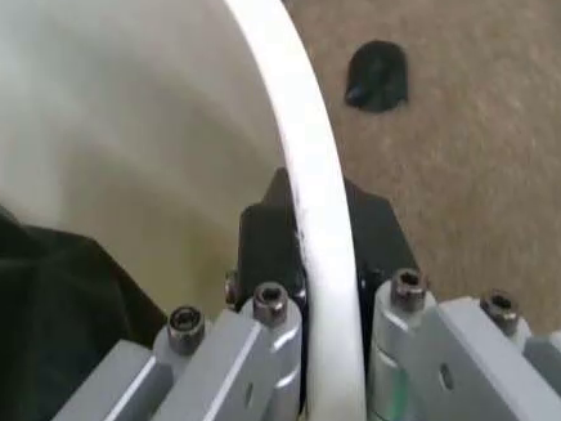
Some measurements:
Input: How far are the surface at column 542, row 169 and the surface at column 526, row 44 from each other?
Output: About 3.7 inches
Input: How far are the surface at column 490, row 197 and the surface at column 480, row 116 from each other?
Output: About 2.3 inches
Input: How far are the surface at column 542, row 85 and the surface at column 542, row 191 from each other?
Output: About 3.0 inches
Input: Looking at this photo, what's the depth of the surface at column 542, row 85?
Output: About 15.2 inches
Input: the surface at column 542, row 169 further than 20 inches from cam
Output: No
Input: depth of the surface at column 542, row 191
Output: About 14.4 inches
